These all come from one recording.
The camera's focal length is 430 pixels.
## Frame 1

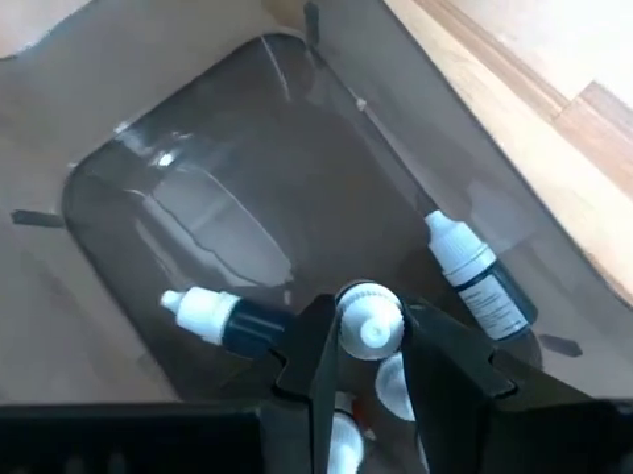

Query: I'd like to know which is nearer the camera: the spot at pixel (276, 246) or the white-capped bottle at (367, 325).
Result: the white-capped bottle at (367, 325)
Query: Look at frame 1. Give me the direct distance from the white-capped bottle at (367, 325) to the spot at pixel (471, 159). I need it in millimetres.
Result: about 97 millimeters
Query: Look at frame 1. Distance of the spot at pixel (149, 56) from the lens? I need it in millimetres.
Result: about 175 millimeters
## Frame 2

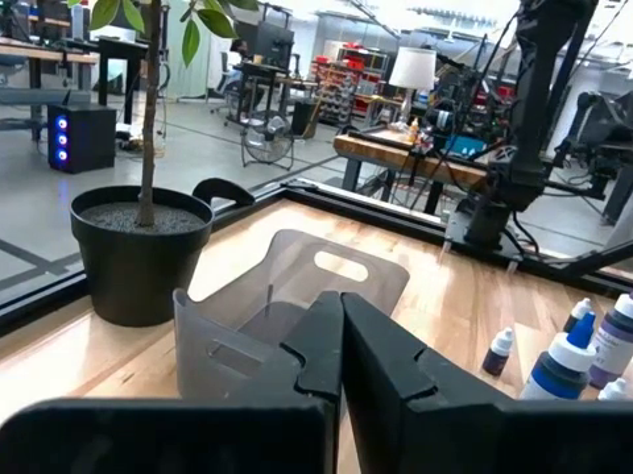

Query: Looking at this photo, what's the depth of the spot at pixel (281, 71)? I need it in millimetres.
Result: about 4214 millimeters
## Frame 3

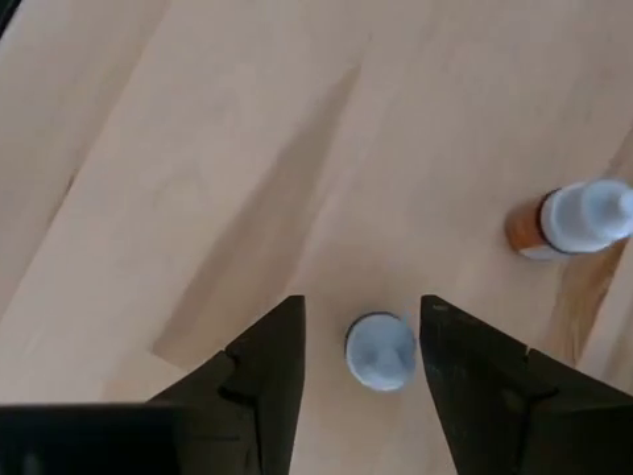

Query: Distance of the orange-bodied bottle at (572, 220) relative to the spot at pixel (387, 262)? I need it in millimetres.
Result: about 55 millimeters
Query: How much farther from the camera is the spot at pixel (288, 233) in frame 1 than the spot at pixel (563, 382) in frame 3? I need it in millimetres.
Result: 104 millimeters
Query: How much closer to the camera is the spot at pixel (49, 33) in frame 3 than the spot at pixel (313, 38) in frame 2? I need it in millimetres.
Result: 4493 millimeters
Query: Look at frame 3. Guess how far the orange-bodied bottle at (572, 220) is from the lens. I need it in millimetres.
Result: about 103 millimeters
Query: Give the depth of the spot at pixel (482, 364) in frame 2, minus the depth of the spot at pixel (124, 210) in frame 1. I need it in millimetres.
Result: 263 millimeters
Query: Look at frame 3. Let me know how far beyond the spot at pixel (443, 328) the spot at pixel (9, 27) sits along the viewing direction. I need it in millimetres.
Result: about 71 millimeters
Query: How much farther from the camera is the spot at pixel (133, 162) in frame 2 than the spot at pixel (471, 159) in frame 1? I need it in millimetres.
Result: 3233 millimeters
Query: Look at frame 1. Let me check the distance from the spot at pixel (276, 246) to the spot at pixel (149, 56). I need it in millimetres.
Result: about 94 millimeters
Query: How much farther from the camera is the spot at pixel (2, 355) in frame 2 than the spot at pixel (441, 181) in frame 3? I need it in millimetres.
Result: 168 millimeters
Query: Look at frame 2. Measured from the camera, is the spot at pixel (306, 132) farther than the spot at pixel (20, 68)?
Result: yep
